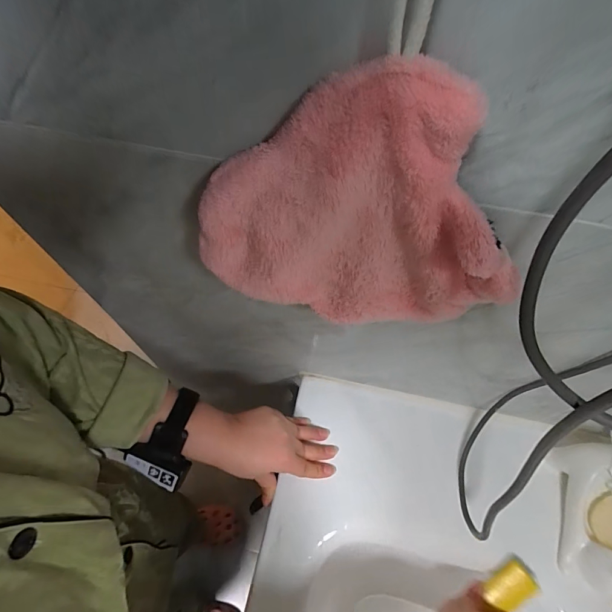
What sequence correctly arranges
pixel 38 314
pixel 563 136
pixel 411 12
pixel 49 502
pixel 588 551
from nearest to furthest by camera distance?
pixel 411 12, pixel 563 136, pixel 49 502, pixel 38 314, pixel 588 551

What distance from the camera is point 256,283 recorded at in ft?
0.821

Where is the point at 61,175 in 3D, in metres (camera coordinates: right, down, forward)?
(-0.175, -0.094, 0.251)

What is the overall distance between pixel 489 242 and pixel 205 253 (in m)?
0.176

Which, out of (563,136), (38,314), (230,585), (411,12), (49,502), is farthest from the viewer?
(230,585)

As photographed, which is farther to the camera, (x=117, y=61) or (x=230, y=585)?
(x=230, y=585)

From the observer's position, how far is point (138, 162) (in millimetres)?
223

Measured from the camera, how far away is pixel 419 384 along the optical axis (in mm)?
463

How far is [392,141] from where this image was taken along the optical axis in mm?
152

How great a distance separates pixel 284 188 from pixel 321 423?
1.227 ft

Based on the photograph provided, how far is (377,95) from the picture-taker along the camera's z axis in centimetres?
14.1

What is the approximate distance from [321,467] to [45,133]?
16.83 inches

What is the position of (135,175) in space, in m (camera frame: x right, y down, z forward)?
(-0.113, -0.086, 0.232)

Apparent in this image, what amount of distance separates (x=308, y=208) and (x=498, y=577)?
48.2 cm

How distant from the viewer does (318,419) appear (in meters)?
0.484

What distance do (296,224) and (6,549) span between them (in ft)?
0.848

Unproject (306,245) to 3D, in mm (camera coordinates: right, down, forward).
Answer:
(1, -36, 210)

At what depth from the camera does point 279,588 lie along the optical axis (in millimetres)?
394

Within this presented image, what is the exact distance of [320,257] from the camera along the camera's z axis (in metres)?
0.227

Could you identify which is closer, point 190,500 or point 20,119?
point 20,119

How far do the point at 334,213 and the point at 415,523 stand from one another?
0.417 metres

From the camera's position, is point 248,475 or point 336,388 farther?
point 336,388

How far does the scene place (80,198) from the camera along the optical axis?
26.9 cm
